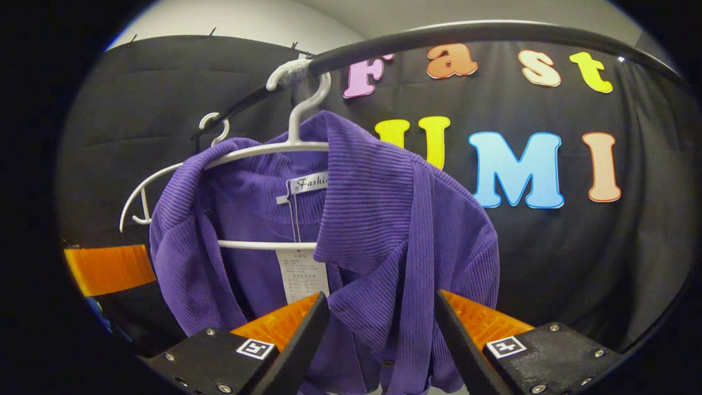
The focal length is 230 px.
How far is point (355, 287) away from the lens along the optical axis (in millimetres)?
174

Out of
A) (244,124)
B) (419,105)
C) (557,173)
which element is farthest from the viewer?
(244,124)

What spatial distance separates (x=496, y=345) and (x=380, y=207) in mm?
130

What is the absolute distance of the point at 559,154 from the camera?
0.541 metres

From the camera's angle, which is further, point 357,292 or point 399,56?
point 399,56

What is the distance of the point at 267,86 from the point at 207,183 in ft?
0.402

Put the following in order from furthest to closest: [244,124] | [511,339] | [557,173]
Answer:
1. [244,124]
2. [557,173]
3. [511,339]

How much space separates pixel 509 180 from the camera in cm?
67.2

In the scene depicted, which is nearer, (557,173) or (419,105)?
(557,173)

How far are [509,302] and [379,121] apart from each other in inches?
44.29

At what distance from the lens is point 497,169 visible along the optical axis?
696 mm

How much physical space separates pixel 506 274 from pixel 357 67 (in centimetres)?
132.1

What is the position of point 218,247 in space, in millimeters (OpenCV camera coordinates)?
(-130, 54, 181)

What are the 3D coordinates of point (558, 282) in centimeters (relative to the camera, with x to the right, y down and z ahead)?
(86.8, 43.6, 56.1)

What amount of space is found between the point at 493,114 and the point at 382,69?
58.4cm

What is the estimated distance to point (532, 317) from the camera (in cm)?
63.3

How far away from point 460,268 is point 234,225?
24.0cm

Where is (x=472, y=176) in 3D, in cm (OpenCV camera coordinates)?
(46.9, -9.2, 76.4)

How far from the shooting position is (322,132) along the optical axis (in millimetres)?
173

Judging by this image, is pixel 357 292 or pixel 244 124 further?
pixel 244 124

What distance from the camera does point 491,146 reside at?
0.699 m

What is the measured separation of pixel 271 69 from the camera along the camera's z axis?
3.734 feet

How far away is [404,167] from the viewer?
0.559 ft
